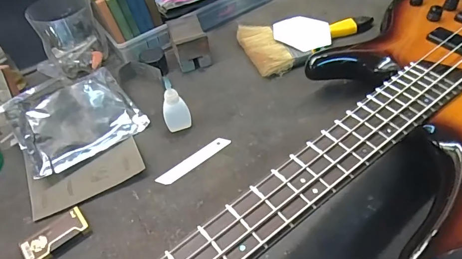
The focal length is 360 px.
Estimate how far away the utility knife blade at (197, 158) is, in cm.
46.2
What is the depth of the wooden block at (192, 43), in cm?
58.5
